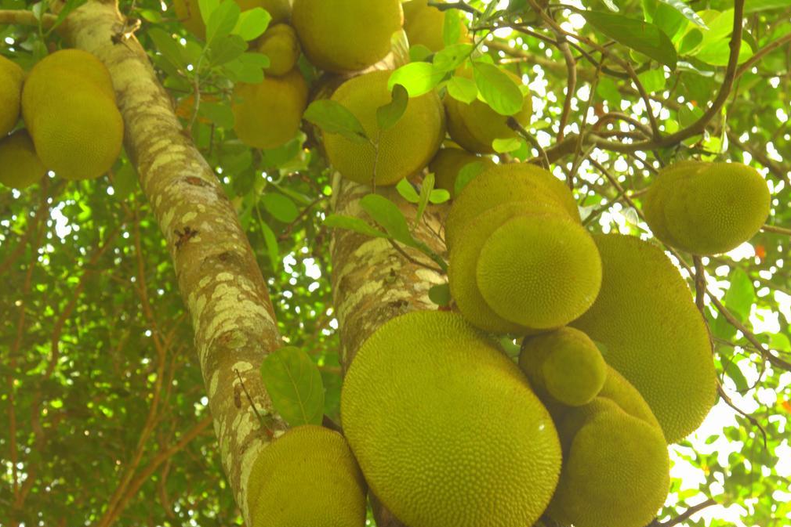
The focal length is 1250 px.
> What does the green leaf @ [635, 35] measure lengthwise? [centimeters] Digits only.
15
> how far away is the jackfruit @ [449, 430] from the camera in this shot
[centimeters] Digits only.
147
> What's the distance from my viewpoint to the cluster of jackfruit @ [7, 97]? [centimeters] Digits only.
248
